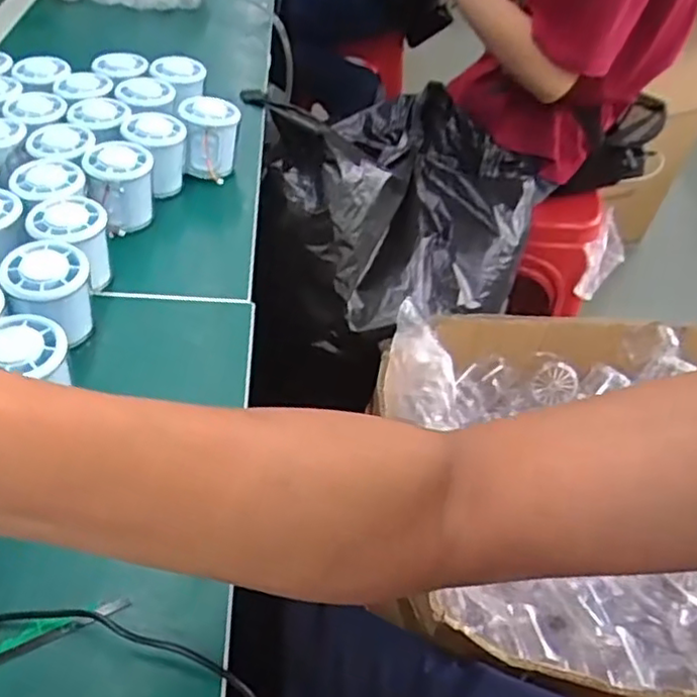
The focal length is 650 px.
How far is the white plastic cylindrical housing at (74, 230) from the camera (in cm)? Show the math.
Opposite edges: (28, 212), (110, 281)
Actual span ≈ 8.1 cm
Apparent span = √((110 − 28)² + (281 − 212)²) = 107 px
Distance = focal length × actual span ÷ apparent span = 650 × 8.1 ÷ 107 = 49.2 cm
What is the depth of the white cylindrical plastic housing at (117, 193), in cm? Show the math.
Opposite edges: (117, 140), (117, 235)
Actual span ≈ 8.1 cm
Apparent span = 235 − 140 = 95 px
Distance = focal length × actual span ÷ apparent span = 650 × 8.1 ÷ 95 = 55.4 cm
